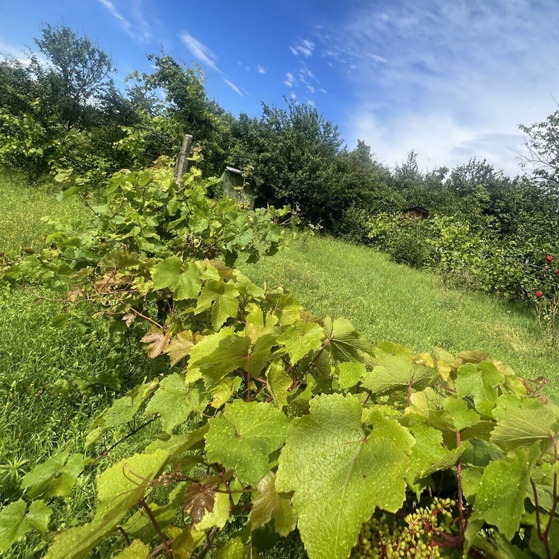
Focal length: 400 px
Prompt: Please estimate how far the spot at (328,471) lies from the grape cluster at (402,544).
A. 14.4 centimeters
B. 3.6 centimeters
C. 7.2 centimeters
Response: C.

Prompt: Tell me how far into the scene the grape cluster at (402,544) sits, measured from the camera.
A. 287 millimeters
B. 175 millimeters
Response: A.

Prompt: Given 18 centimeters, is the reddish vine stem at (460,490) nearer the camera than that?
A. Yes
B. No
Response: B.

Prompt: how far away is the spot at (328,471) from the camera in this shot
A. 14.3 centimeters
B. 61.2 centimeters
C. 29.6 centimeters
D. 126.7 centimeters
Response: C.

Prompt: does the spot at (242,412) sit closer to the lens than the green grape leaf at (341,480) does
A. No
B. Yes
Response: A.

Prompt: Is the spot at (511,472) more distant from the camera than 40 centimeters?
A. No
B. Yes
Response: A.

